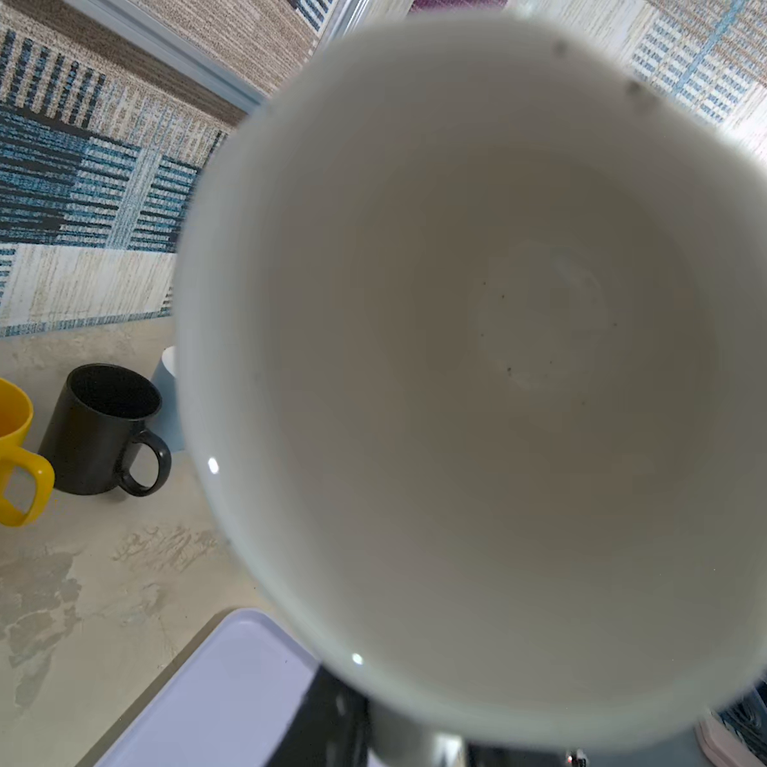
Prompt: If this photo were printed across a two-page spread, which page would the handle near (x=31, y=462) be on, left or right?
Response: left

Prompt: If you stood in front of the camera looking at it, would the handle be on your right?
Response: yes

